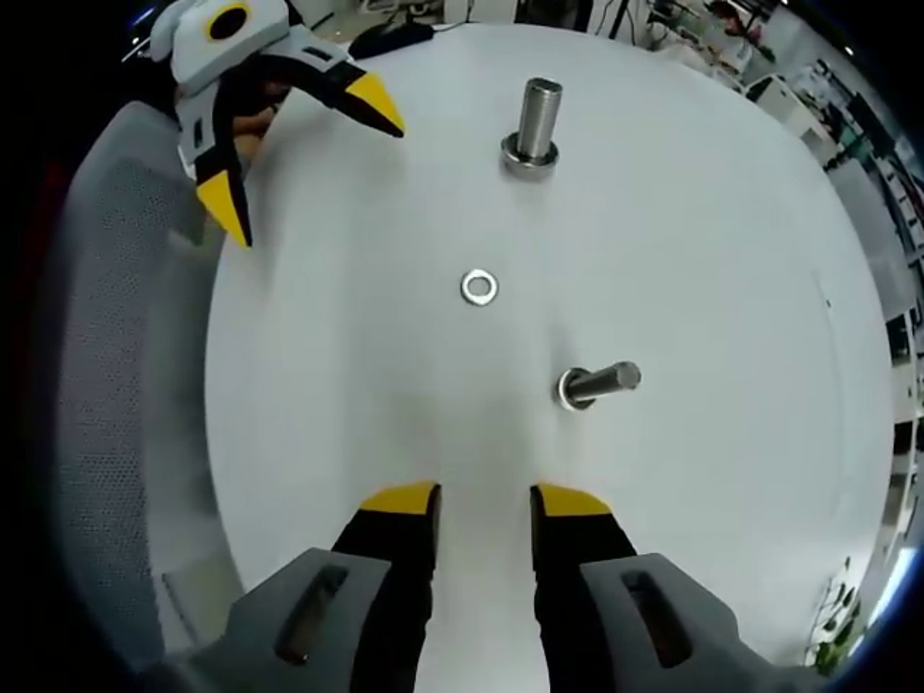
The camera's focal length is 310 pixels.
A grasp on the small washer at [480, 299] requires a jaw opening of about 1.8 cm.
